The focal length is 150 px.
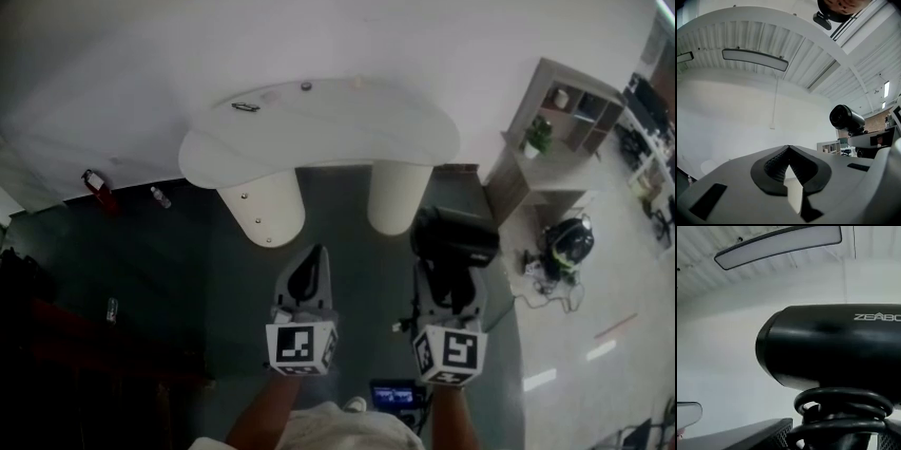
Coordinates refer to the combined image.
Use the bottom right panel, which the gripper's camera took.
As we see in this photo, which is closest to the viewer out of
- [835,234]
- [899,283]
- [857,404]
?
[857,404]

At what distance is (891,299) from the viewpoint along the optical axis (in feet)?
3.549

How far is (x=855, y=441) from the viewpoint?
0.251 ft

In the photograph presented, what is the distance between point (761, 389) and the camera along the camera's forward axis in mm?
1336

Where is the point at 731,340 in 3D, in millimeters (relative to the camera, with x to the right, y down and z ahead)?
(-649, 23, 1720)

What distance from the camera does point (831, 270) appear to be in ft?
4.825

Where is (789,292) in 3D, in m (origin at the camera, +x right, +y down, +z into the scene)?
(-0.007, -0.488, 1.596)

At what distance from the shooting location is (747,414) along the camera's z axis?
1.326 meters

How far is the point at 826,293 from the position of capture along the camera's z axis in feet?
4.565

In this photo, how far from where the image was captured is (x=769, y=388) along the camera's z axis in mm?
1304

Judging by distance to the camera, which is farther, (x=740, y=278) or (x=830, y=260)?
(x=740, y=278)

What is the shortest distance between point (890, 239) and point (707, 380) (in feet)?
8.023

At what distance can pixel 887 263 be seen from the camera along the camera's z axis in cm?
121.9

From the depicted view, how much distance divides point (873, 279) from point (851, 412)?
1.505 m

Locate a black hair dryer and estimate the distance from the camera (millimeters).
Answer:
[845, 354], 88 millimeters

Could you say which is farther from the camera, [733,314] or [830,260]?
[733,314]

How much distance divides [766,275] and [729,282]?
649 millimetres

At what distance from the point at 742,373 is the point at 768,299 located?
0.835 m
